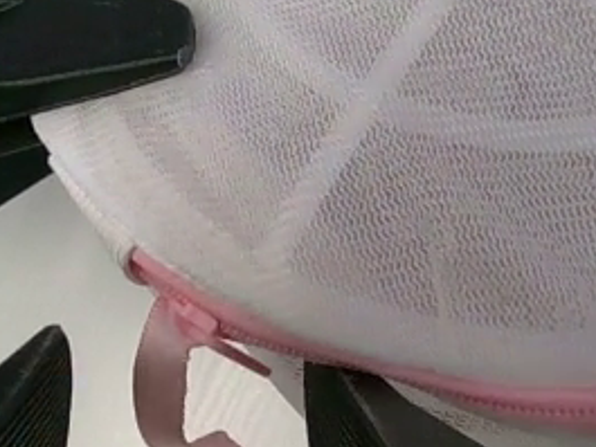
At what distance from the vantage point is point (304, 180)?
0.423ft

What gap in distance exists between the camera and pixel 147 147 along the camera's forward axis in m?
0.136

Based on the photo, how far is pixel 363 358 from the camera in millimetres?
126

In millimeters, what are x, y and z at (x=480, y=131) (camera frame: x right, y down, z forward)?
(26, -13, 132)

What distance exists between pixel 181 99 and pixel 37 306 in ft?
0.579

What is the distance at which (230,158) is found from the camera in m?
0.133

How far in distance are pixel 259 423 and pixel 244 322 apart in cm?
13.5

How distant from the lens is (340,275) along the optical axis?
12.5 cm

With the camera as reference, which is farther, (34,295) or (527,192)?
(34,295)

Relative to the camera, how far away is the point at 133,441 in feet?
0.883

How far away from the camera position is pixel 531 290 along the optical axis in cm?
12.6

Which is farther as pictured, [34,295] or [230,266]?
[34,295]

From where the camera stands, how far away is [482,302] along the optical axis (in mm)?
126

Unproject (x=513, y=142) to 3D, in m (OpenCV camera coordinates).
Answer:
(0.031, -0.012, 0.132)

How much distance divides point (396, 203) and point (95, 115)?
0.166 ft

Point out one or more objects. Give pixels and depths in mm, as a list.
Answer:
- bag (531, 93): 135 mm
